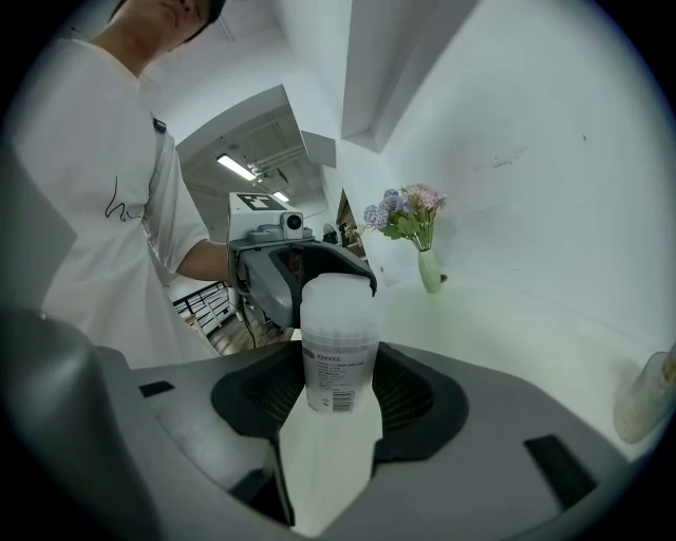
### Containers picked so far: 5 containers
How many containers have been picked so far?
5 containers have been picked so far.

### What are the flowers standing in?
The flowers are in a pale green vase on the white surface.

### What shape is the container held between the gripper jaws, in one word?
Cylindrical

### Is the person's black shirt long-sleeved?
No, the shirt is white and short-sleeved.

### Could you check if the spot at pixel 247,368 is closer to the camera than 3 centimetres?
nope

